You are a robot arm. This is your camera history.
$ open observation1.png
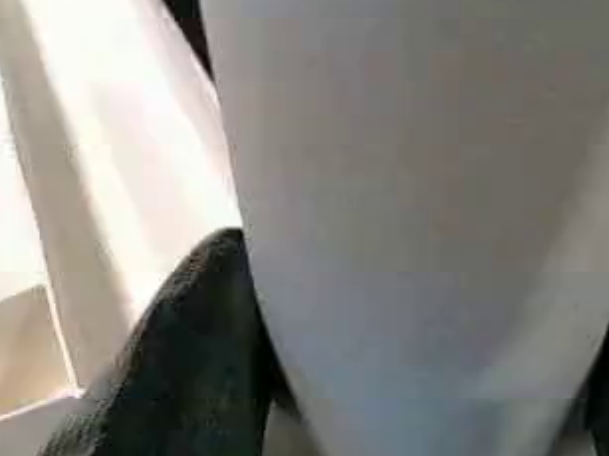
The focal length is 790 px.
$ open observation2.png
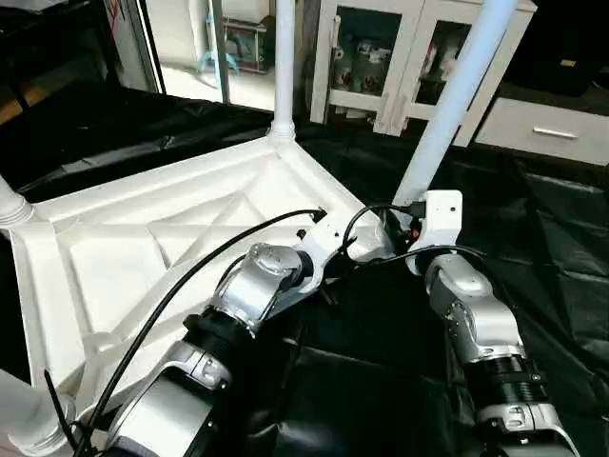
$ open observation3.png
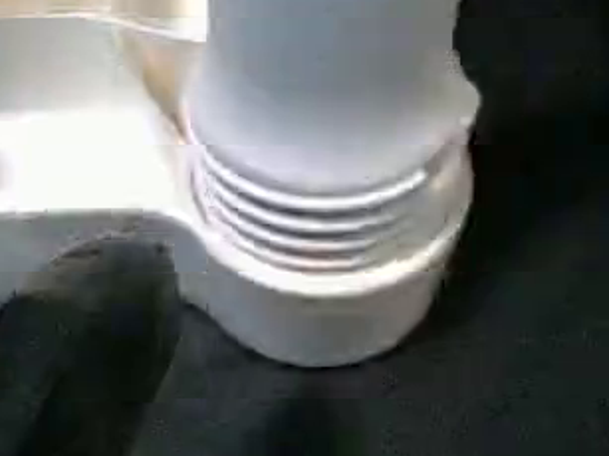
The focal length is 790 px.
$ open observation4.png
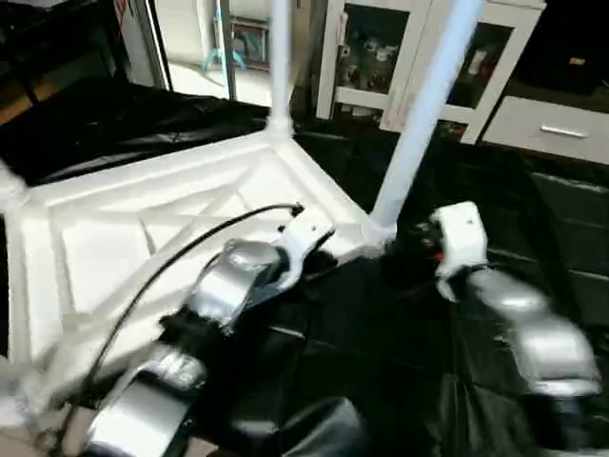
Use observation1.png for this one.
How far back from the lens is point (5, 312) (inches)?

9.6 inches.

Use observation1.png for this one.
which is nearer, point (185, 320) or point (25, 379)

Point (185, 320).

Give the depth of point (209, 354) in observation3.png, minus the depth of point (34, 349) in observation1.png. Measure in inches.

-3.3 inches.

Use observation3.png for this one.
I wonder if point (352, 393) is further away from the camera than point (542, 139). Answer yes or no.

No.

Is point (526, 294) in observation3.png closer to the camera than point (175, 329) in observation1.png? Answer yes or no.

No.

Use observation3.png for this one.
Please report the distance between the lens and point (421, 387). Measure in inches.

6.5 inches.

